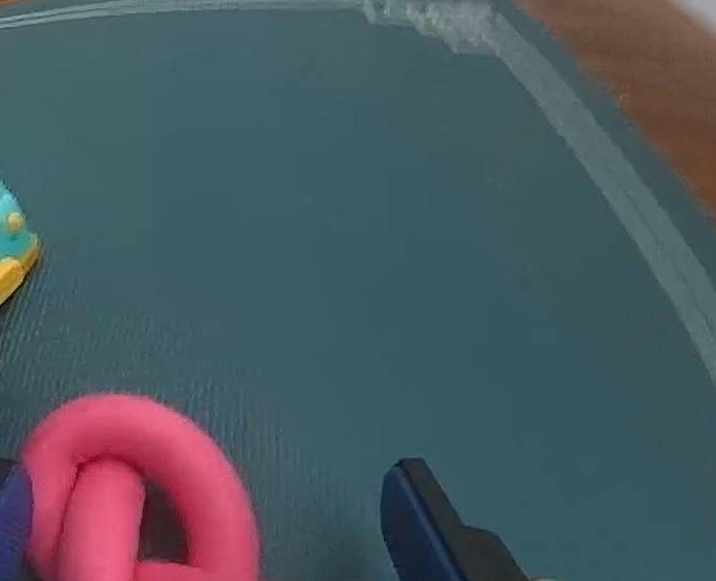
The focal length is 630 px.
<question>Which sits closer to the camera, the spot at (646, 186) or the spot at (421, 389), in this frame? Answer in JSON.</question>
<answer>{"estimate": "spot at (421, 389)"}</answer>
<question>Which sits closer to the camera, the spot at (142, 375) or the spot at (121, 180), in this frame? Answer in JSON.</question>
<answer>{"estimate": "spot at (142, 375)"}</answer>
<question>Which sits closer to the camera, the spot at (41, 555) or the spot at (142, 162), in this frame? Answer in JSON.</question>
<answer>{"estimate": "spot at (41, 555)"}</answer>
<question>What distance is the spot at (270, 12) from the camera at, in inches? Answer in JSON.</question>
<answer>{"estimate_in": 13.0}</answer>
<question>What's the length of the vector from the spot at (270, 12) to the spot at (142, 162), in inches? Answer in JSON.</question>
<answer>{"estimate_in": 6.3}</answer>
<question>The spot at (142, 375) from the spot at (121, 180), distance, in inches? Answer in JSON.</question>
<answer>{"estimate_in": 3.4}</answer>
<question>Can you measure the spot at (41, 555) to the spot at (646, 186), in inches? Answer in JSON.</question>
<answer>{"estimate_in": 10.0}</answer>
